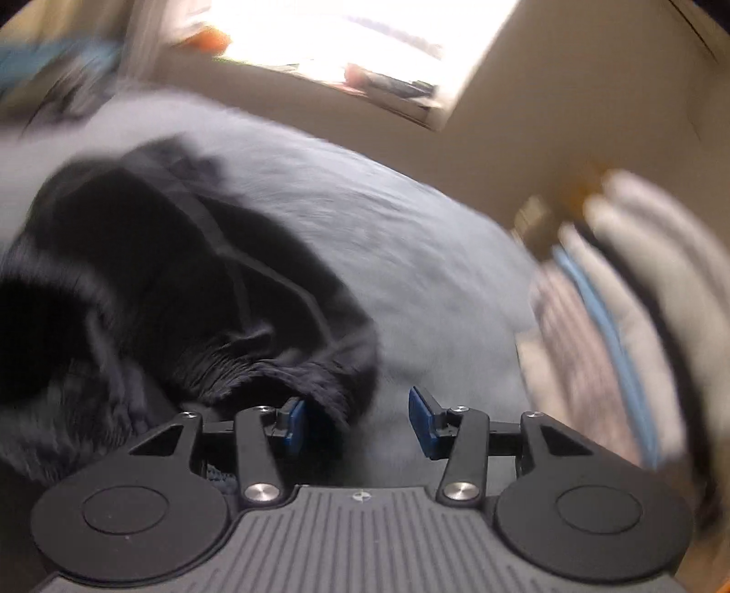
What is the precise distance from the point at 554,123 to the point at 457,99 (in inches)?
16.87

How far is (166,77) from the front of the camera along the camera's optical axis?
1119mm

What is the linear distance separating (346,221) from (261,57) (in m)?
1.308

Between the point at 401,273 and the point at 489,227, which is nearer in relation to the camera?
the point at 401,273

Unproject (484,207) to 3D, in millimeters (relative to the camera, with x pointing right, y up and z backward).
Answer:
(521, 457, -1348)

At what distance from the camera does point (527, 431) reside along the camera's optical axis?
7.7 centimetres

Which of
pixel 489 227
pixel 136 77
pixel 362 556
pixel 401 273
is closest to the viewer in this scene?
pixel 362 556

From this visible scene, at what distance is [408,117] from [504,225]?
62.5 cm

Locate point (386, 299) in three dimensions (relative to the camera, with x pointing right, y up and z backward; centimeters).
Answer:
(2.1, 1.3, -31.6)

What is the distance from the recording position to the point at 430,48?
1498mm

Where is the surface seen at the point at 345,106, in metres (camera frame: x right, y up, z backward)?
(-0.075, 0.857, -1.208)

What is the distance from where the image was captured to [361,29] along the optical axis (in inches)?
56.93

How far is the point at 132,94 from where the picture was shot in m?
0.545

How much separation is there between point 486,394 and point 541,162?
1332 mm

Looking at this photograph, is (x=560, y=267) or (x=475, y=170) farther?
(x=475, y=170)

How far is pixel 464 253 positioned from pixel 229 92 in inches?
52.79

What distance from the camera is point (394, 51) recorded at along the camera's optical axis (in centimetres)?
151.6

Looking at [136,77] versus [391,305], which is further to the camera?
[136,77]

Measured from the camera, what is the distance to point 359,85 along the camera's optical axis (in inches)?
56.43

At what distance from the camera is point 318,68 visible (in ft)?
4.988

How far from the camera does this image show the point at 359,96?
3.886 feet

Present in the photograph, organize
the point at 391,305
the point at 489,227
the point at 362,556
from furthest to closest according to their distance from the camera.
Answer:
the point at 489,227, the point at 391,305, the point at 362,556

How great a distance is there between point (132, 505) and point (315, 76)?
1.532m
